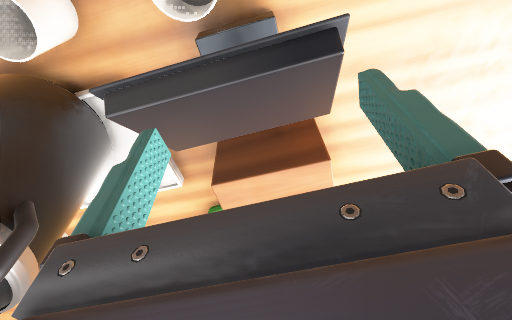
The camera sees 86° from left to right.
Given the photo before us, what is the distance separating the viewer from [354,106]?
42.9 cm

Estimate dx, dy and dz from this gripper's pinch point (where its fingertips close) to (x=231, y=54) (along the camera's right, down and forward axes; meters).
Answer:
(-0.015, -0.039, 0.011)

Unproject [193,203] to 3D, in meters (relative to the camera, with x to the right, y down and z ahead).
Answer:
(-0.126, 0.088, 0.551)

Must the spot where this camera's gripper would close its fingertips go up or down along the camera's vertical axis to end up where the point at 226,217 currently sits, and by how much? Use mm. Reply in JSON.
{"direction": "down", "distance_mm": 38}

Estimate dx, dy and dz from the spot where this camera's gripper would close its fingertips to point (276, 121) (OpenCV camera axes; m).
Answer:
(0.018, -0.009, 0.084)

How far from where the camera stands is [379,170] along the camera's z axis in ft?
1.681

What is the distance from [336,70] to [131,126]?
0.141 meters

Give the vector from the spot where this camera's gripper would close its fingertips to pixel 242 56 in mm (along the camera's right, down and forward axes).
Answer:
(-8, -37, 10)

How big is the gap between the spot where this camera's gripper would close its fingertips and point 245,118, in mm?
65

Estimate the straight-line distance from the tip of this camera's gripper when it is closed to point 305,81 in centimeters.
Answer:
4.8

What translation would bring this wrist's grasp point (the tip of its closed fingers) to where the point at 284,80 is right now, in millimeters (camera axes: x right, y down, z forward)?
(18, -25, 17)

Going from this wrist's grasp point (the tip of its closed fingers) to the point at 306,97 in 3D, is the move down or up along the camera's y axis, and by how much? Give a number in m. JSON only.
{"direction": "up", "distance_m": 0.022}

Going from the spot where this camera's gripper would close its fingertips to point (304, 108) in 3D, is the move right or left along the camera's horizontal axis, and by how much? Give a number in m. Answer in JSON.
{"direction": "right", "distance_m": 0.039}

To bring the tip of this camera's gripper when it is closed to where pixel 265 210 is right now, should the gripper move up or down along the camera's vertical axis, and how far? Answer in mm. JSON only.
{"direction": "down", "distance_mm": 36}

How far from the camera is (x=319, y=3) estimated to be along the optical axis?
0.341 m

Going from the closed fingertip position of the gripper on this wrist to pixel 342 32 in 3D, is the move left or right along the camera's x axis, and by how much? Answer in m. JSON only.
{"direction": "right", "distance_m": 0.052}

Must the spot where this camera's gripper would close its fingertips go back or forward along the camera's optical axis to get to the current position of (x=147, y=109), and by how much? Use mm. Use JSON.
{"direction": "forward", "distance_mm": 19}

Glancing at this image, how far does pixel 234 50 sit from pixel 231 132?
0.090m

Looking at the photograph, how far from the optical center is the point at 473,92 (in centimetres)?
42.1

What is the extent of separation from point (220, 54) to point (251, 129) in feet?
0.296
